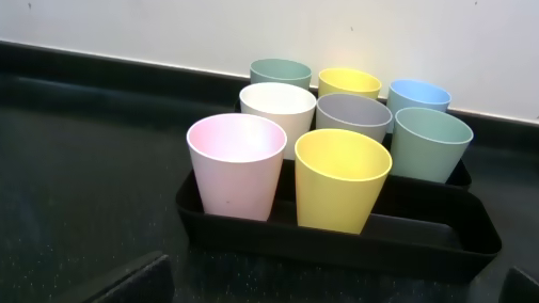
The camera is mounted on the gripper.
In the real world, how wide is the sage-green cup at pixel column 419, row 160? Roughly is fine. Measured across, the sage-green cup at pixel column 419, row 160 comes to 7 centimetres.
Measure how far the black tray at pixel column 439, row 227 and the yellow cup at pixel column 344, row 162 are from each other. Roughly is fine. The Euclidean distance from the black tray at pixel column 439, row 227 to the yellow cup at pixel column 344, row 162 measures 13 centimetres.
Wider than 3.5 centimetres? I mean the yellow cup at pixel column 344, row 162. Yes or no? yes
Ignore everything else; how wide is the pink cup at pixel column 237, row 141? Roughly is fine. The pink cup at pixel column 237, row 141 has a width of 7 centimetres.
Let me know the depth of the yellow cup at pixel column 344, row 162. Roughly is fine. The distance between the lens and the yellow cup at pixel column 344, row 162 is 30 centimetres.
